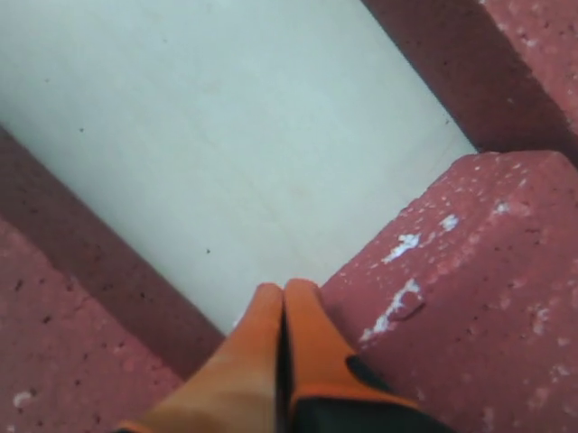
Determine whether the point at (377,131) is positioned farther from the camera than the point at (247,361).
yes
Give the depth of the point at (239,214) relative to the camera. (in cm) Reply in plain English.
The point at (239,214) sits about 15.8 centimeters away.
quick q: the point at (294,258) under 20 centimeters from the cam?
yes
How far apart, point to point, are the point at (377,131) and the point at (239,214), in cm? Reply in plain English.
The distance is about 5.9 centimeters.
